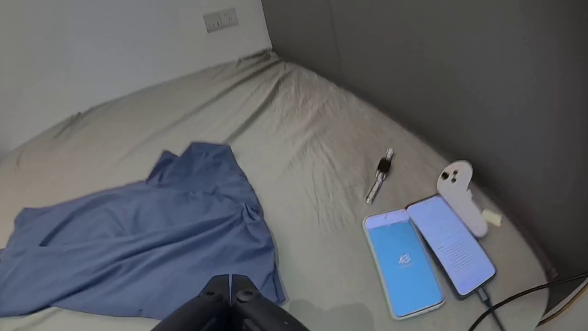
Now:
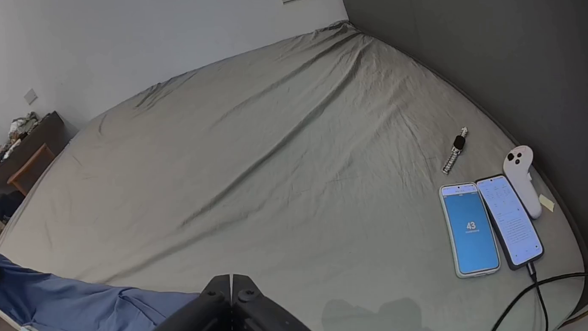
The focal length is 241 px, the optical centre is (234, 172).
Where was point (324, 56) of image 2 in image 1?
[243, 84]
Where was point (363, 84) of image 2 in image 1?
[280, 111]
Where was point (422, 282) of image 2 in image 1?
[348, 330]
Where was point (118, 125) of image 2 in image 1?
[35, 157]
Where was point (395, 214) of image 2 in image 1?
[311, 254]
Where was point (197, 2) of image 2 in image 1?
[121, 28]
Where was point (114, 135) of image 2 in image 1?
[29, 169]
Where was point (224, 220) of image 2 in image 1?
[122, 269]
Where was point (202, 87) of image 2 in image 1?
[118, 118]
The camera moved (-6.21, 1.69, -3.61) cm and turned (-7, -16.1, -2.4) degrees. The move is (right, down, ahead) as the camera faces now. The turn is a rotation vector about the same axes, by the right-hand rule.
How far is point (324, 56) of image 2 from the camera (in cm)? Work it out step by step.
Match in image 1: (243, 84)
Lens distortion: too large to triangulate
Depth by eye ≈ 82.1 cm
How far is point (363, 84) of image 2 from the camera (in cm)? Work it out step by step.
Match in image 1: (280, 111)
Lens distortion: too large to triangulate
Depth by eye ≈ 58.3 cm
